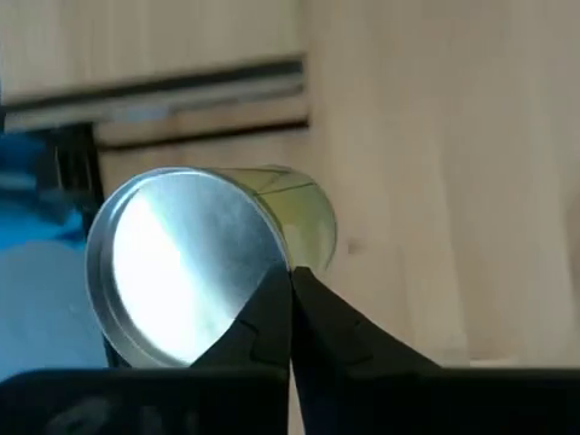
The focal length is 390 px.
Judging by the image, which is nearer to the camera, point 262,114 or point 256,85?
point 256,85

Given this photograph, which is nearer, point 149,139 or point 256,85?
point 256,85

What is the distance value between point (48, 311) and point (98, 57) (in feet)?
4.414

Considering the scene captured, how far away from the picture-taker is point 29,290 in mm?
1287

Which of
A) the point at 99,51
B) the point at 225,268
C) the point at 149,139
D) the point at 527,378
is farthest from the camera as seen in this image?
the point at 149,139

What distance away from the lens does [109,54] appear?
23.1 centimetres

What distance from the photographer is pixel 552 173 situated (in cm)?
35.6

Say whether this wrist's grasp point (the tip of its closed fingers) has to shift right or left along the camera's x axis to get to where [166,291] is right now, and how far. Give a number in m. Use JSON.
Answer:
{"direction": "left", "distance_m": 0.041}

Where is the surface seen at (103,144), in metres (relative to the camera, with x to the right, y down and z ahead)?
(-0.194, -0.076, 0.390)

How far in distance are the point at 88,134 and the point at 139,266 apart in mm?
319

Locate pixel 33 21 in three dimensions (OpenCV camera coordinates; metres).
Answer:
(-0.164, -0.126, 0.234)

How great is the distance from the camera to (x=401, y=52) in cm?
35.8

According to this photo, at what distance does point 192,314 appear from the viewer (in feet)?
0.401

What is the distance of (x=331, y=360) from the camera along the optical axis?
65mm

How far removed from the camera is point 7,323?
4.280 ft

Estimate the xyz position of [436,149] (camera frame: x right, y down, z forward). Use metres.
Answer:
(0.130, -0.061, 0.362)

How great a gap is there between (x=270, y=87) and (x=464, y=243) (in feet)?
0.827

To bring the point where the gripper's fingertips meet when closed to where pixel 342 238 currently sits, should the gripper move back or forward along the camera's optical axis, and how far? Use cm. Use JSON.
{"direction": "forward", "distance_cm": 26.5}

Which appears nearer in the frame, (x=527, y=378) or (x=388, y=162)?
(x=527, y=378)

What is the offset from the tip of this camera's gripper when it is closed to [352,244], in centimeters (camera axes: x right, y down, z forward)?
(5.7, 0.7, 26.5)

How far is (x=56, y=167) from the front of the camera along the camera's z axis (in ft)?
1.190

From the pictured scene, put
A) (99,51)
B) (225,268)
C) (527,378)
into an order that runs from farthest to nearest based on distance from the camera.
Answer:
(99,51) → (225,268) → (527,378)

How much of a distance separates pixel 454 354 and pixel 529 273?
0.098 m

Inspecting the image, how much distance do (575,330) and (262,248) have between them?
370 mm

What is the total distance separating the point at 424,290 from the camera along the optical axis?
1.223 feet

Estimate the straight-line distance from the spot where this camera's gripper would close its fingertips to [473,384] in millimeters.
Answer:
76

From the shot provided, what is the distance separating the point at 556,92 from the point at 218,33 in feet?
0.970
